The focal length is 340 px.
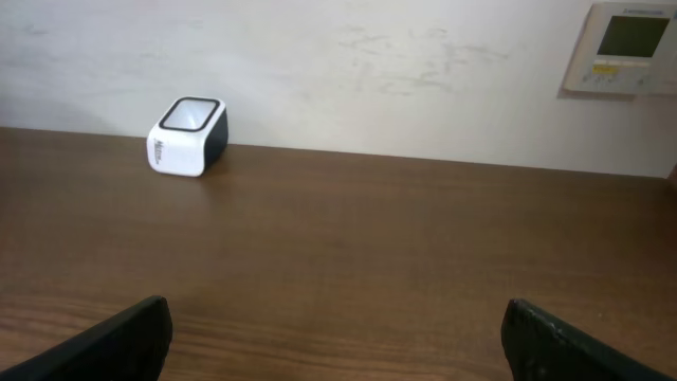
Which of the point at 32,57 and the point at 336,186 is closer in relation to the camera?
the point at 336,186

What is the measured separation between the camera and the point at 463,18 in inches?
20.24

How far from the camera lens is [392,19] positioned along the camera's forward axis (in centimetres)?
52.2

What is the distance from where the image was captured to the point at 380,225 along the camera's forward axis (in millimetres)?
437

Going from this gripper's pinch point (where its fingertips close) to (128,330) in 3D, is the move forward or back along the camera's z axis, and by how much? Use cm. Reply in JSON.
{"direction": "back", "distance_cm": 1.9}

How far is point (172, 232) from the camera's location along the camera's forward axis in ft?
1.32

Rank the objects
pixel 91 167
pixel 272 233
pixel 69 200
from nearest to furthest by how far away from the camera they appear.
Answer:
pixel 272 233, pixel 69 200, pixel 91 167

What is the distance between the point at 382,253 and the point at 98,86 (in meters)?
0.58

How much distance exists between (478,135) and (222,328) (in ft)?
1.69

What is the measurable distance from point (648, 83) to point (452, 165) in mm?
322

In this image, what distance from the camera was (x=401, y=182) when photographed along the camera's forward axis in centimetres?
54.4

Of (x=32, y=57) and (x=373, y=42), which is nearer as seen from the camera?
(x=373, y=42)

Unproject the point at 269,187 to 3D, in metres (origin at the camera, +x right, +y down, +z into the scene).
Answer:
(-0.098, -0.002, 0.508)

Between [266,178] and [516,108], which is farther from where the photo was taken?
[516,108]

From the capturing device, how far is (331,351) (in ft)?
0.91

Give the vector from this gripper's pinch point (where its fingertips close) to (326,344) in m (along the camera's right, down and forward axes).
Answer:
(-0.007, 0.093, 0.188)

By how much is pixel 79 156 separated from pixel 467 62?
65.3 cm

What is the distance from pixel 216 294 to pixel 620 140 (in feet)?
2.26

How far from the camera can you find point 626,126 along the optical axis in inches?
22.75

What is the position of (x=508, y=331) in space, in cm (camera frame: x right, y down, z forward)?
(4.7, 3.9, 9.3)

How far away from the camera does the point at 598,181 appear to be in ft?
1.94

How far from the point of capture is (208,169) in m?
0.55

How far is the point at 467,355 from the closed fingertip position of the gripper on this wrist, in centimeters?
23.8

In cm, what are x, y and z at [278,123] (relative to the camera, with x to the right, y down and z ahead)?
(-10.2, -11.9, 62.0)

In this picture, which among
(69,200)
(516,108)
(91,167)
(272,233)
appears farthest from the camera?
(516,108)

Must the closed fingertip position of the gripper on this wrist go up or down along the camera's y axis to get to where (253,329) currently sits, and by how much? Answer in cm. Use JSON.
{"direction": "down", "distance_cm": 8.5}

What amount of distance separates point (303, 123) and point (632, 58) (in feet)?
1.73
